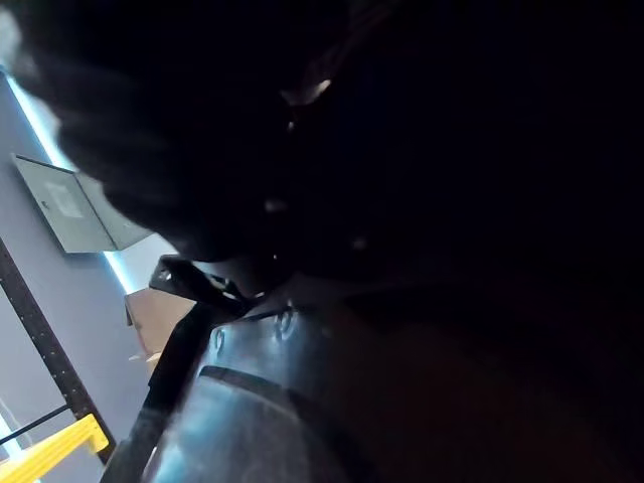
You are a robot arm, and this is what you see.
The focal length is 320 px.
| lens-to-point (470, 439) distance | 0.08 meters |
| depth at point (234, 383) | 0.11 meters |
| depth reading for point (383, 356) | 0.09 meters |
| estimated 3D distance, point (234, 383) to point (470, 439) | 0.07 meters |
| point (391, 348) camera distance | 0.09 meters |
